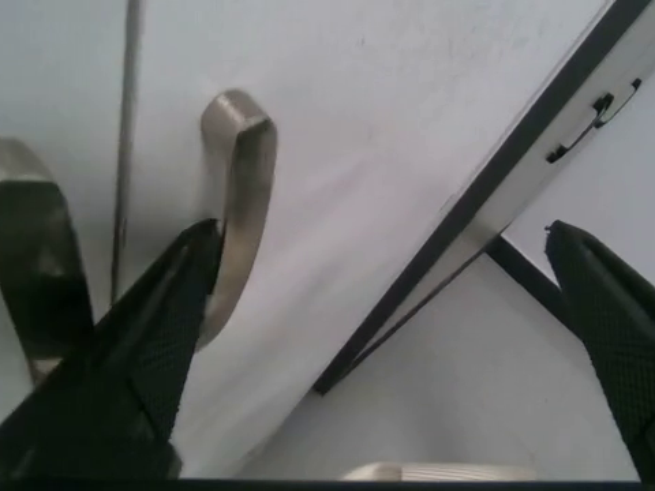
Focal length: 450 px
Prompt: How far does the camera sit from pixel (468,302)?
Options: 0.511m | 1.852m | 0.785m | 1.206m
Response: 1.206m

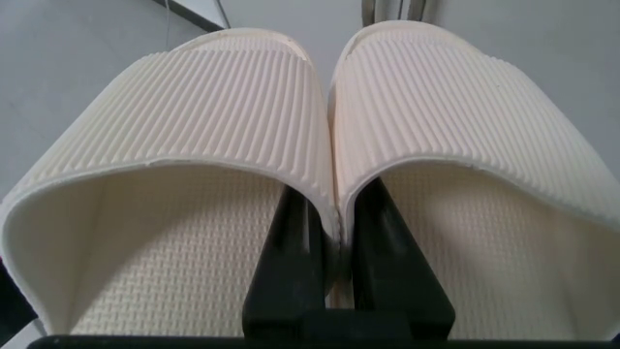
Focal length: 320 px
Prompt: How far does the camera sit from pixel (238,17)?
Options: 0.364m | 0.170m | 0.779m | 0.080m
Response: 0.779m

